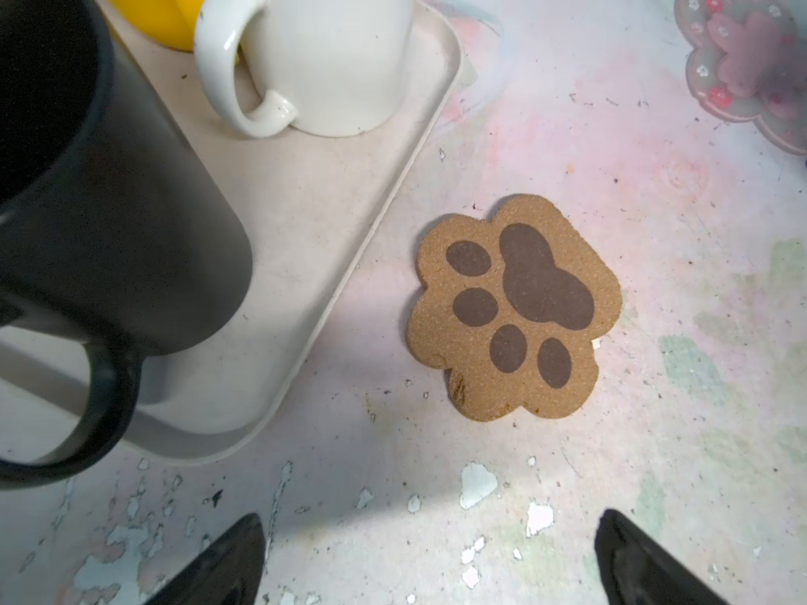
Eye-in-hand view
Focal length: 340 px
Please indicate whether the black mug is to the right or left of the gripper jaws in the image.
Left
The black mug: which way does the brown cork paw-print coaster at (517, 305) have to move to get there, right or left?
Left
Seen from the camera, does the brown cork paw-print coaster at (517, 305) have to move closer or farther to get over to the black mug?
Closer
